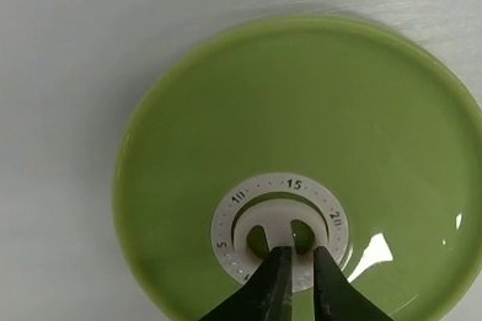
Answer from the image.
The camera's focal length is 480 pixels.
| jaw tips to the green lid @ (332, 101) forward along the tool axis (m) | 0.028 |
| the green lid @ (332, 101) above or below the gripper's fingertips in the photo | above |
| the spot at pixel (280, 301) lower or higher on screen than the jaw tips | lower |
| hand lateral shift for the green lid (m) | right: 0.009 |
